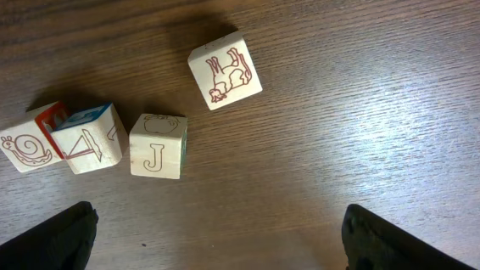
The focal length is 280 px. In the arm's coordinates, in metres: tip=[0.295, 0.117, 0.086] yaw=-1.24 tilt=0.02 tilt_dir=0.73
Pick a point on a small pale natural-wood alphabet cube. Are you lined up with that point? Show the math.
Small pale natural-wood alphabet cube: at (159, 130)
Spot straight below the gripper: (220, 112)
Offset right in the picture ≈ -0.036 m
Offset up in the picture ≈ -0.003 m
Picture right, in the arm's axes = (cos(yaw), sin(yaw)) = (cos(-1.24), sin(-1.24)) = (0.325, -0.946)
Picture up, in the arm's axes = (-sin(yaw), cos(yaw)) = (0.946, 0.325)
Move = offset right × picture right + offset up × picture up = -0.036 × (0.325, -0.946) + (-0.003) × (0.946, 0.325) = (-0.015, 0.033) m
Target = tip + move = (0.295, 0.117) + (-0.015, 0.033) = (0.280, 0.150) m
Distance to move = √((-0.015)² + 0.033²) = 0.036 m
Lined up (within 0.02 m)? 0.036 ≥ 0.02, so no
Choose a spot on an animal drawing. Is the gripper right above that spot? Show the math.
Animal drawing: at (25, 146)
Spot straight below the gripper: (220, 112)
Offset right in the picture ≈ -0.112 m
Offset up in the picture ≈ -0.010 m
Picture right, in the arm's axes = (cos(yaw), sin(yaw)) = (cos(-1.24), sin(-1.24)) = (0.325, -0.946)
Picture up, in the arm's axes = (-sin(yaw), cos(yaw)) = (0.946, 0.325)
Move = offset right × picture right + offset up × picture up = -0.112 × (0.325, -0.946) + (-0.010) × (0.946, 0.325) = (-0.046, 0.103) m
Target = tip + move = (0.295, 0.117) + (-0.046, 0.103) = (0.249, 0.220) m
Distance to move = √((-0.046)² + 0.103²) = 0.113 m
Lined up (within 0.02 m)? 0.113 ≥ 0.02, so no
